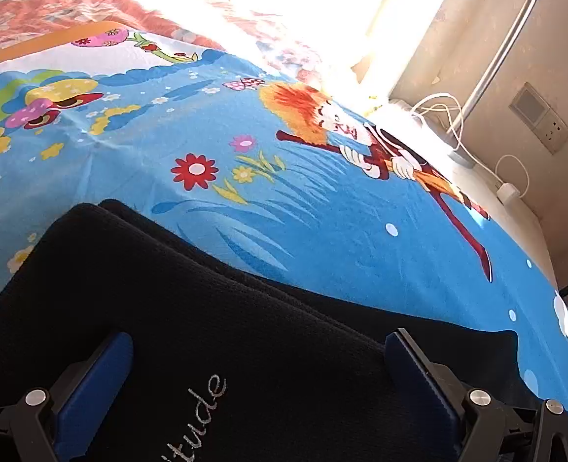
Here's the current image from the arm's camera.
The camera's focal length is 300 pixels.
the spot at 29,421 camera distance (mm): 43
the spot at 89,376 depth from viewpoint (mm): 69
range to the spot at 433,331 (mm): 147
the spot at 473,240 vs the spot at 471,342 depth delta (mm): 137
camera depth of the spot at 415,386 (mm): 85
